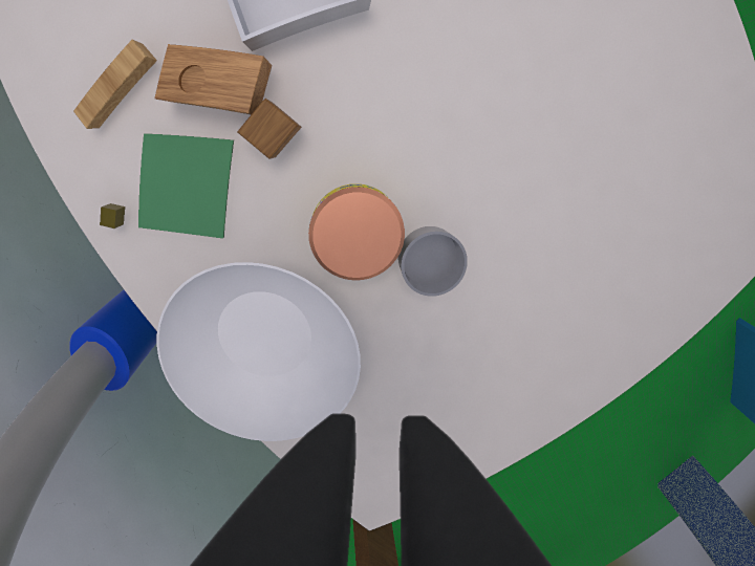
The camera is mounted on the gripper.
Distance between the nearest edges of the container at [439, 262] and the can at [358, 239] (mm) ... 4
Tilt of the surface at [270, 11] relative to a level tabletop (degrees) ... 0
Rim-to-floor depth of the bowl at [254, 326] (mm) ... 55
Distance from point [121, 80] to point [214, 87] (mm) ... 106
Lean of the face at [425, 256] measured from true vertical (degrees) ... 90
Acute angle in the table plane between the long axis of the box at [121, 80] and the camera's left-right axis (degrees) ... 39
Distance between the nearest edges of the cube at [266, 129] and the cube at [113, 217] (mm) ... 150
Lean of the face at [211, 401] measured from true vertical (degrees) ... 38
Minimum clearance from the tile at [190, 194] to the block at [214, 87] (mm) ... 26
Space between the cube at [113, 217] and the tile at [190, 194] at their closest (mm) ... 19
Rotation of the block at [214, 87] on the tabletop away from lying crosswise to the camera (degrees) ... 15
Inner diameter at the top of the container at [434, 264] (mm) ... 59
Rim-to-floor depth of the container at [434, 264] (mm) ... 23
